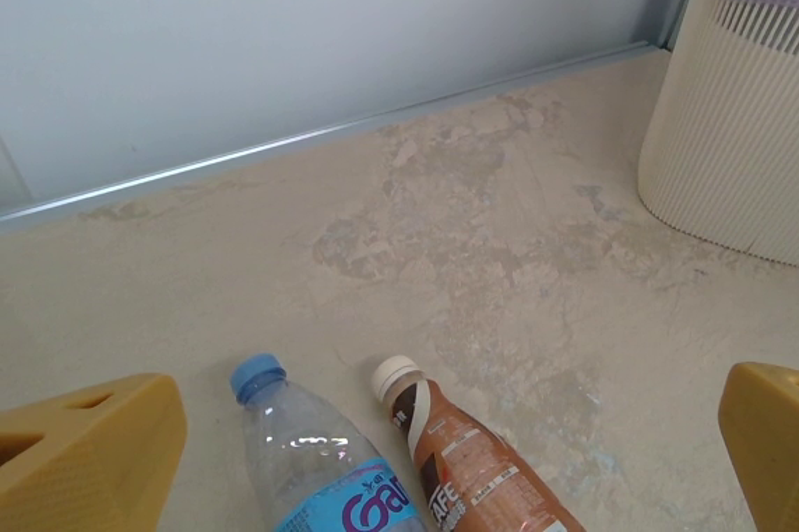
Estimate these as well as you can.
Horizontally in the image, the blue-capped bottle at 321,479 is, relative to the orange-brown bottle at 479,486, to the left.
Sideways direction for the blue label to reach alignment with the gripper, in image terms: right.
